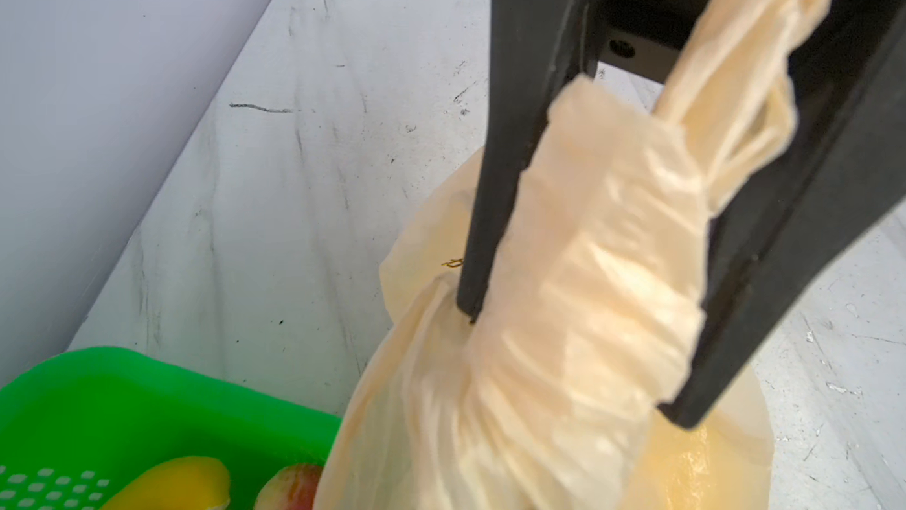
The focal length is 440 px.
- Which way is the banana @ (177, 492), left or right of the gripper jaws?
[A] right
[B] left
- B
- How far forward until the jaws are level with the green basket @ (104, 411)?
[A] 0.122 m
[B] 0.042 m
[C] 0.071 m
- A
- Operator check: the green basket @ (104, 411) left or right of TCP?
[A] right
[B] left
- B
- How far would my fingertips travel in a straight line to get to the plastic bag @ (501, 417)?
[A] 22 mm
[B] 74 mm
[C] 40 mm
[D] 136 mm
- C
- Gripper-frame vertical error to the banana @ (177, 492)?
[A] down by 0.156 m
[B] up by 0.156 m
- A
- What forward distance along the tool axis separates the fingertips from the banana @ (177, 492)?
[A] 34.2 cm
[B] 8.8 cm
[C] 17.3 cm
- B
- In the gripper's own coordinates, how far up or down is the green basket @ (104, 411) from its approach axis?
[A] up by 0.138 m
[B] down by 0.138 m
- B
